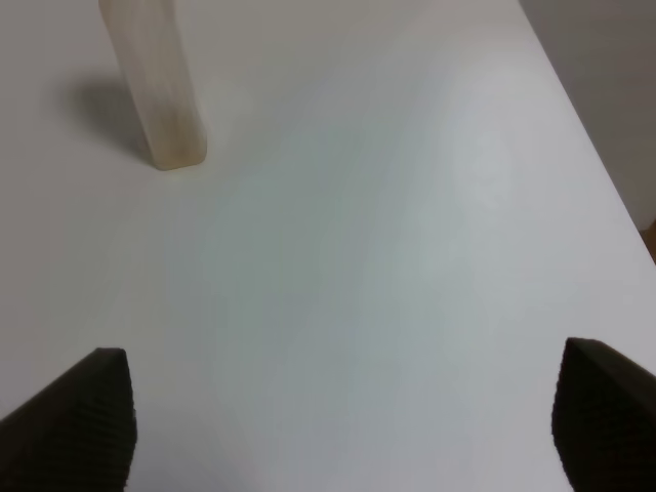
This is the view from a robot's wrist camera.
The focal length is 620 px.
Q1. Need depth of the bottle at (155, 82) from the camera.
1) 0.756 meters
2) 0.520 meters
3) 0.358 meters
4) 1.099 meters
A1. 3

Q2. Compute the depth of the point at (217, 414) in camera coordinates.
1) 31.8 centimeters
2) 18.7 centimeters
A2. 1

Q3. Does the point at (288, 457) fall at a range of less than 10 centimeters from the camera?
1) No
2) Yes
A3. 1

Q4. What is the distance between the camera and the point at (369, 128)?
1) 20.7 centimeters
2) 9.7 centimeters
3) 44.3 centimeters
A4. 3

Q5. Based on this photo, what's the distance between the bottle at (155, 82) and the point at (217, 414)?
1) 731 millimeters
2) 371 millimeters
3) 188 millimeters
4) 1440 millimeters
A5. 3

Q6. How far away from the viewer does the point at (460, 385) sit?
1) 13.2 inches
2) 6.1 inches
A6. 1

